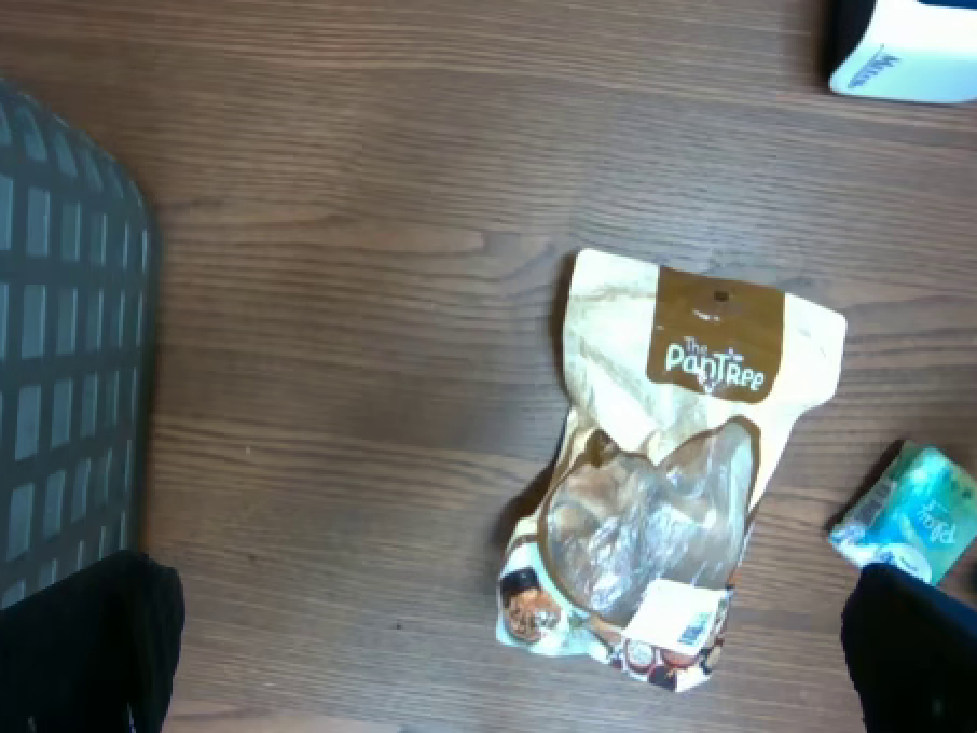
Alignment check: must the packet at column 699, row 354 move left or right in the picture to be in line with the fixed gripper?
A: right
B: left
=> B
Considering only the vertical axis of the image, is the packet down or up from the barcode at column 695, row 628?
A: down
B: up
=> B
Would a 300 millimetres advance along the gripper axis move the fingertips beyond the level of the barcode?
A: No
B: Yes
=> B
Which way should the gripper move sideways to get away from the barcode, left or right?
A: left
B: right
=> A
